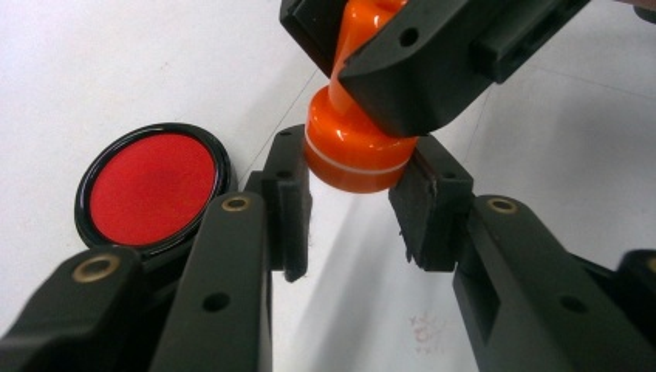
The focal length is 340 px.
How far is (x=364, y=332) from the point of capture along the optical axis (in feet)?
0.41

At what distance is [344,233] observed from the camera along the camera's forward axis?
145mm

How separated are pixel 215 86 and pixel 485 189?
0.15 metres

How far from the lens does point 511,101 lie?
0.572ft

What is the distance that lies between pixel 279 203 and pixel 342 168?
0.02m

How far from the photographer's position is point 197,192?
14.4 centimetres

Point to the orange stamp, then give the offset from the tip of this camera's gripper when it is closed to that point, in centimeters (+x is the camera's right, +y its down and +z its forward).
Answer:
[351,148], offset (0.0, -0.3, -3.8)

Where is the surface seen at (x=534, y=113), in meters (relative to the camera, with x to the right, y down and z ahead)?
(0.105, -0.037, 0.170)

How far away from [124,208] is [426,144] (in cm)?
12.9

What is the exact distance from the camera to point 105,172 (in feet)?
0.50

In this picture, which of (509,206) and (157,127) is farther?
(157,127)

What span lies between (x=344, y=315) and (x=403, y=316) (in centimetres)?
2.2

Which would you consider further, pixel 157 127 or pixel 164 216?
pixel 157 127

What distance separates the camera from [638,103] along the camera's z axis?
6.69 inches

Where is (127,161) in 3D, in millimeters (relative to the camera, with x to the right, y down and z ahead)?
(-93, -11, 154)

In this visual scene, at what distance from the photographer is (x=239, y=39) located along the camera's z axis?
0.683 ft

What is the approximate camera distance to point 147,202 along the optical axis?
0.472ft

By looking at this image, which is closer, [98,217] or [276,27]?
[98,217]
